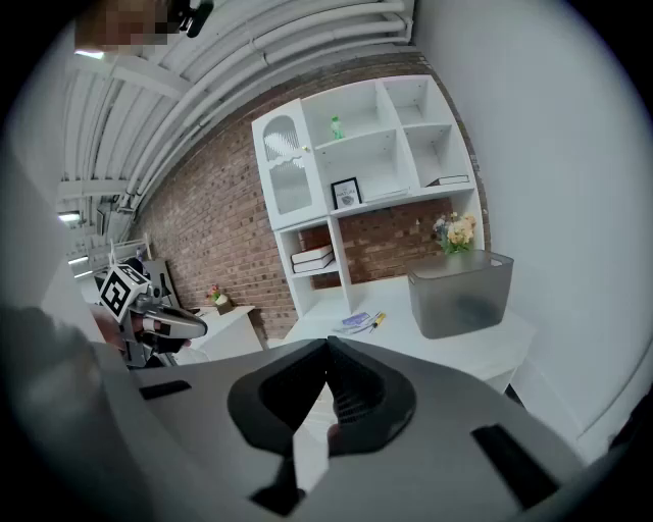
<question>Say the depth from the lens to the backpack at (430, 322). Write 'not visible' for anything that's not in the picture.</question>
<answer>not visible</answer>
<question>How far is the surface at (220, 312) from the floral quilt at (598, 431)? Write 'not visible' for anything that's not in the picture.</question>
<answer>not visible</answer>
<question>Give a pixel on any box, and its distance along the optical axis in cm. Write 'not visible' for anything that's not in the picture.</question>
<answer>(462, 295), 37.5 centimetres</answer>
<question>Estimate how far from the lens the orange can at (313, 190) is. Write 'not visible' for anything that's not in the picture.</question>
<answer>not visible</answer>
